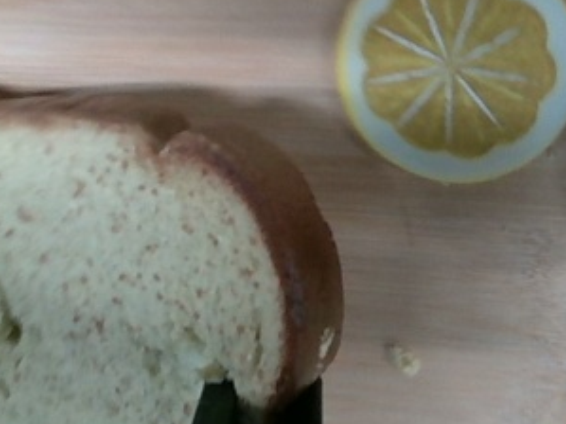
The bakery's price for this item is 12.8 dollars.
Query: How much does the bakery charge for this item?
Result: 12.8 dollars
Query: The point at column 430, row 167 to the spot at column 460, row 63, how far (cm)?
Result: 2.8
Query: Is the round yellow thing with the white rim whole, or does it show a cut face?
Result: It shows a cut face, with pale lines spreading out from its middle.
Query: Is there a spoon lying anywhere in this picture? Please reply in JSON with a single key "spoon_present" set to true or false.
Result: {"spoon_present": false}
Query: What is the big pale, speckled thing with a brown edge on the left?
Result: A slice of bread
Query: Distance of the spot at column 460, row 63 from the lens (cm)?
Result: 17.3
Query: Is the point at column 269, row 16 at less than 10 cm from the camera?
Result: No
